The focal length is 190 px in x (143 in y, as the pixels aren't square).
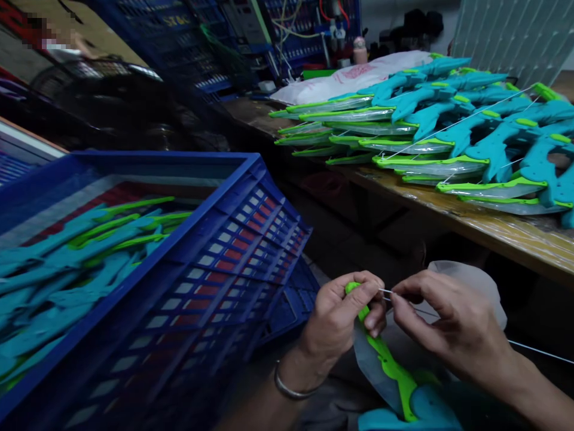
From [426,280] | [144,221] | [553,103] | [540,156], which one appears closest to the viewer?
[426,280]

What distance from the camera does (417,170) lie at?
0.28m

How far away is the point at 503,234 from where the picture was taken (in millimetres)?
230

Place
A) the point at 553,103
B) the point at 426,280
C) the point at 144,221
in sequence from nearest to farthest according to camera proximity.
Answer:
the point at 426,280, the point at 553,103, the point at 144,221

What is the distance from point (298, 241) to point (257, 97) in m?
1.06

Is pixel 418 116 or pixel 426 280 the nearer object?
pixel 426 280

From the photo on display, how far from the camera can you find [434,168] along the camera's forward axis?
26.5cm

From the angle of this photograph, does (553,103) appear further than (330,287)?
Yes

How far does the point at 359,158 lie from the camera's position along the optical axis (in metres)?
0.48

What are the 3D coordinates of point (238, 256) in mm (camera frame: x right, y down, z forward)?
(-97, 120, 489)

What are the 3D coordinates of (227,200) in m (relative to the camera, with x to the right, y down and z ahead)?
(-0.101, -0.037, 0.420)

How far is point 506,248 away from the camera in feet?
0.74

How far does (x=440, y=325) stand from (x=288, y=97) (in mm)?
1020

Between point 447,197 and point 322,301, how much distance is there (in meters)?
0.36

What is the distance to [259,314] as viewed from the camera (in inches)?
23.05

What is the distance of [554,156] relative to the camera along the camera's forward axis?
0.28 m

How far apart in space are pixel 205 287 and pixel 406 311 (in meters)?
0.38

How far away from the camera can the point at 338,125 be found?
372mm

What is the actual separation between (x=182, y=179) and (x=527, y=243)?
82.8 cm

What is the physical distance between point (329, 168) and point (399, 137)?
0.23 metres

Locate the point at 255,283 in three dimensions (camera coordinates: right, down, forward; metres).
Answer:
(-0.069, 0.226, 0.536)

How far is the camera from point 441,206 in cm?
31.0
